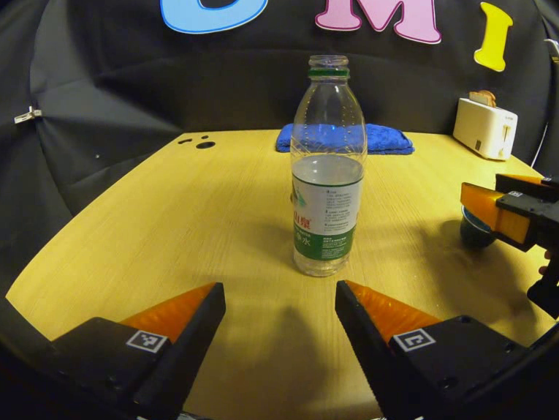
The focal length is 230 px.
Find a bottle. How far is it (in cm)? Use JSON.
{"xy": [329, 134], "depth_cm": 14.9}
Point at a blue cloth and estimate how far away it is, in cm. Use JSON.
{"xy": [388, 141], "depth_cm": 49.5}
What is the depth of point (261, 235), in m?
0.283
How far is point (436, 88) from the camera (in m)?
0.530
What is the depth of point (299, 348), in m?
0.145
